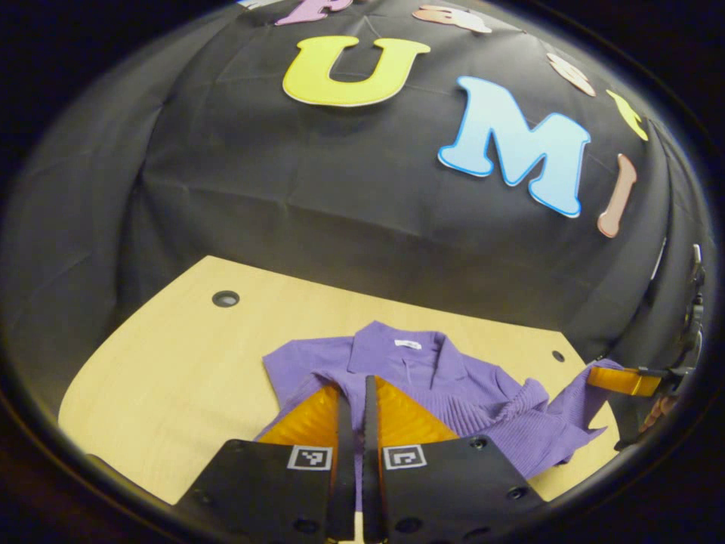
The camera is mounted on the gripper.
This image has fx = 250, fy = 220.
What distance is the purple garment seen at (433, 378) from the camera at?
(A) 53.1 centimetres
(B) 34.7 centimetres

(B) 34.7 centimetres

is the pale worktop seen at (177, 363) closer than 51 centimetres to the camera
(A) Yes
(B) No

(A) Yes

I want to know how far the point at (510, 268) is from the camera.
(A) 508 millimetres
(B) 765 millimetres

(A) 508 millimetres

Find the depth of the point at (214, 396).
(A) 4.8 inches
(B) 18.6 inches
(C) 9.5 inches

(C) 9.5 inches

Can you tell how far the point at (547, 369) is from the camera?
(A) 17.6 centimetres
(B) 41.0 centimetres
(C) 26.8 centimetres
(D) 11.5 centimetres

(B) 41.0 centimetres

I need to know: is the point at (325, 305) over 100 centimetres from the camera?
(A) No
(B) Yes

(A) No

